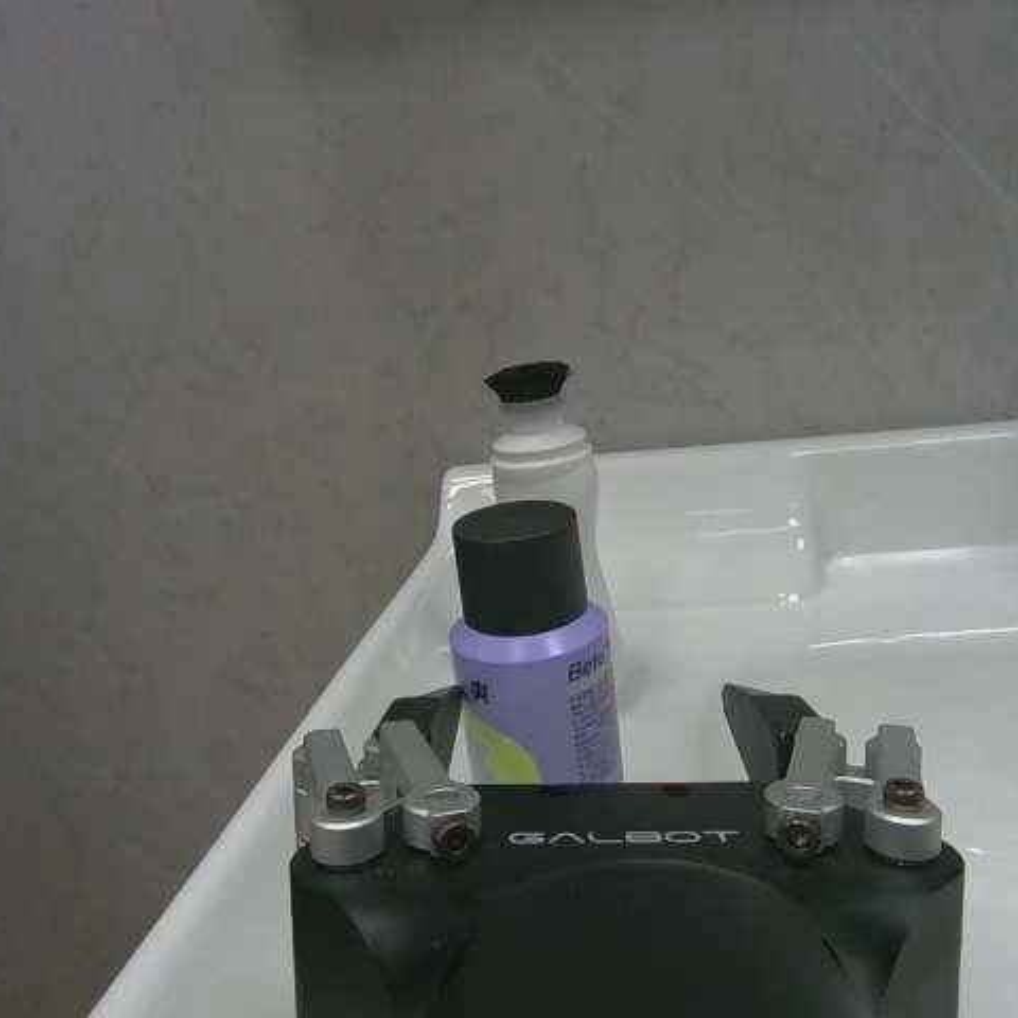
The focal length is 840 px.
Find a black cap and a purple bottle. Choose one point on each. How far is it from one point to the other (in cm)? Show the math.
Black cap: at (518, 552), depth ≈ 20.7 cm
Purple bottle: at (529, 641), depth ≈ 21.1 cm
Offset in the image plane ≈ 2.3 cm
Depth offset = 21.1 - 20.7 = 0.4 cm
Distance = √(offset in the image plane² + depth offset²) = √(2.3² + 0.4²) = 2.3 cm
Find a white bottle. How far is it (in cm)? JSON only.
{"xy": [541, 457], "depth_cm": 32.6}
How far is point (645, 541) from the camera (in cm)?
47.3
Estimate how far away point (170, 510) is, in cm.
56.0
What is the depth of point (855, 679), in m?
0.39
